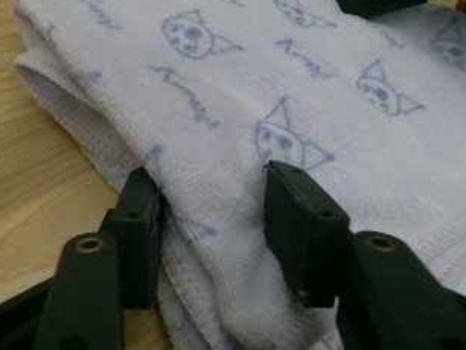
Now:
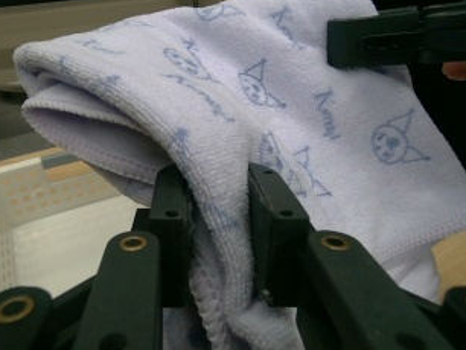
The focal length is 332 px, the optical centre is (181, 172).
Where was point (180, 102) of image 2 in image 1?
moved
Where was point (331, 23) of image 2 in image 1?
out of view
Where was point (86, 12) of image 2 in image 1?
out of view
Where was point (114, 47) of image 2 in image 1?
moved
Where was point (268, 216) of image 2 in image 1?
on the gripper
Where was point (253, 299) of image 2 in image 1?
moved
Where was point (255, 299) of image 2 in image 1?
moved
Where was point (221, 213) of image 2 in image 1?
moved
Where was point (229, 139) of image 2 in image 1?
moved
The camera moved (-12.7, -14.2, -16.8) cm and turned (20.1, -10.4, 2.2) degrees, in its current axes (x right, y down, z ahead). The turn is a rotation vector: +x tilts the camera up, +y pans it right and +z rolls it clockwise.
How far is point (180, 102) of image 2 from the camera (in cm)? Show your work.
Same point in image 1: it moved, so can't triangulate
Estimated depth ≈ 9.6 cm
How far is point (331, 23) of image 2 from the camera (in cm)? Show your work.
Same point in image 1: out of view, so can't triangulate
Estimated depth ≈ 16.4 cm
